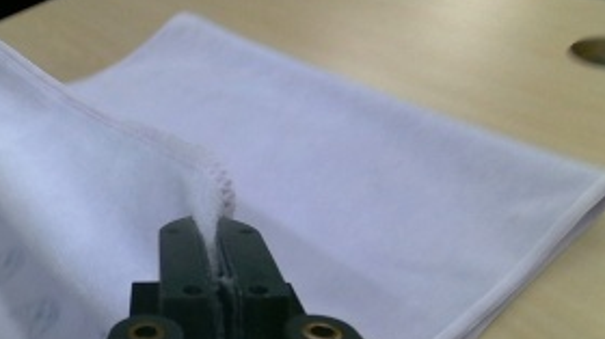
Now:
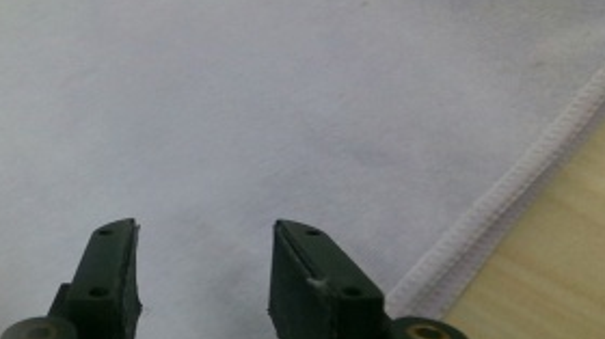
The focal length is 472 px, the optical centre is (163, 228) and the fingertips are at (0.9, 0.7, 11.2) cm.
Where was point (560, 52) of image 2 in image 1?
[527, 212]
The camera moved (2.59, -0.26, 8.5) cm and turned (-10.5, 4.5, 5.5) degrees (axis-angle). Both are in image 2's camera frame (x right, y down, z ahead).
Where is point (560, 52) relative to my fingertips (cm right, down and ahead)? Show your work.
Same point in image 1: (527, 212)
Lens distortion: small
Corrected for the turn = (527, 212) rotated by (10.5, -4.5, -5.5) degrees = (473, 95)
Shift in x = 473 - 560 = -87 px
Pixels from centre = 473 - 163 = 310 px
Depth = (focal length * move right - pixels from centre * move ahead) / shift = (472 * 2.59 - 310 * 8.5) / (-87) = (1222.48 - 2635) / (-87) = -1412.52 / (-87) = 16.2 cm
Right of the camera ~ 13.8 cm
Down from the camera ~ -6.1 cm
From the fingertips = (right, down, depth) - fingertips = (13.8, -6.1, 16.2) - (0.9, 0.7, 11.2) = (12.9, -6.8, 5.0) cm
Between the fingers? no
